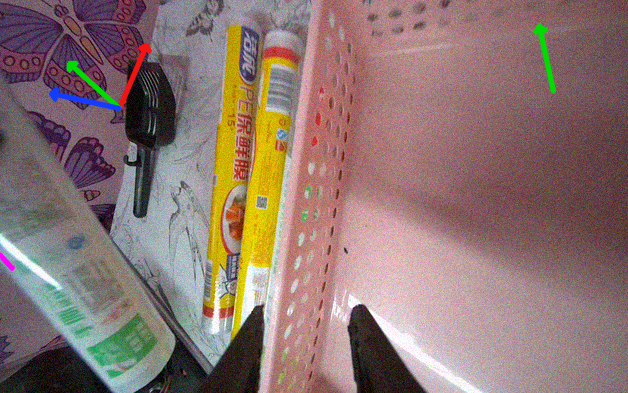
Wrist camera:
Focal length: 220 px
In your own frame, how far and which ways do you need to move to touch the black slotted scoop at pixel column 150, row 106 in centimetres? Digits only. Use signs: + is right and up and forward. (-23, 5, 27)
